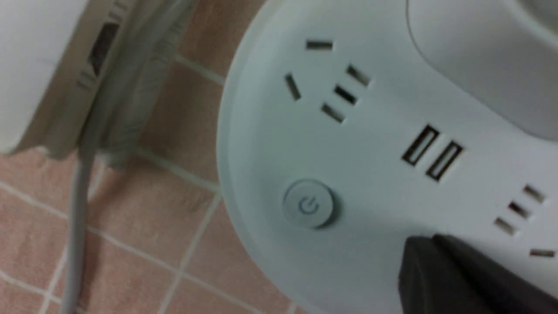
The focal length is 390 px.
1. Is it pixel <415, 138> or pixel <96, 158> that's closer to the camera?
Pixel <415, 138> is closer.
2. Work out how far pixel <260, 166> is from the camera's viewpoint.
Roughly 0.123m from the viewpoint.
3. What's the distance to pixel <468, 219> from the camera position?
About 0.121m from the camera.
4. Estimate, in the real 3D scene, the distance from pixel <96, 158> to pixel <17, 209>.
Around 0.043m, point to point.
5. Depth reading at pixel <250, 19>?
0.145m from the camera.
